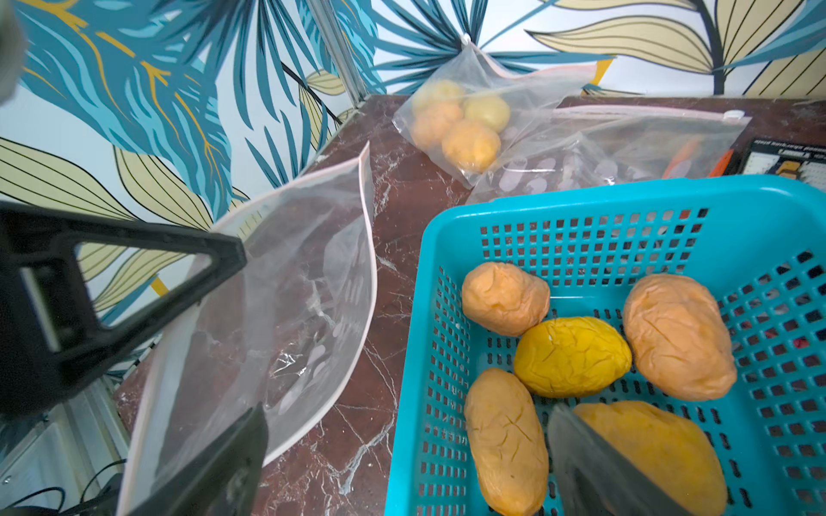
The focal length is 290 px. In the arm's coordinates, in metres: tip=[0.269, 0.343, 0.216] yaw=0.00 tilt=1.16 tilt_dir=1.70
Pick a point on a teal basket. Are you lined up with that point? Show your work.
Teal basket: pixel (732, 231)
Where the gripper would land if lowered straight down: (476, 472)
Offset right in the image ≈ 0.215 m
Offset up in the image ≈ 0.127 m
Image right, in the arm's axes = (cos(yaw), sin(yaw)) = (cos(0.00), sin(0.00)) = (1.000, 0.000)
Image up, in the arm's axes = (-sin(yaw), cos(yaw)) = (0.000, 1.000)
Move = offset right · image right + offset up · image up = 0.215 · (1.000, 0.000) + 0.127 · (0.000, 1.000) = (0.215, 0.127) m
New position = tip + move = (0.269, 0.343) + (0.215, 0.127) = (0.484, 0.470) m
Length of the move = √(0.215² + 0.127²) = 0.250 m
Lined up (within 0.02 m)? 0.250 ≥ 0.02, so no
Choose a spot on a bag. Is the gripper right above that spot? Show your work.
Bag: pixel (474, 108)
Where the gripper would land if lowered straight down: (476, 472)
Offset right in the image ≈ 0.066 m
Offset up in the image ≈ 0.419 m
Image right, in the arm's axes = (cos(yaw), sin(yaw)) = (cos(0.00), sin(0.00)) = (1.000, 0.000)
Image up, in the arm's axes = (-sin(yaw), cos(yaw)) = (0.000, 1.000)
Move = offset right · image right + offset up · image up = 0.066 · (1.000, 0.000) + 0.419 · (0.000, 1.000) = (0.066, 0.419) m
New position = tip + move = (0.269, 0.343) + (0.066, 0.419) = (0.335, 0.762) m
Length of the move = √(0.066² + 0.419²) = 0.424 m
Lined up (within 0.02 m)? 0.424 ≥ 0.02, so no
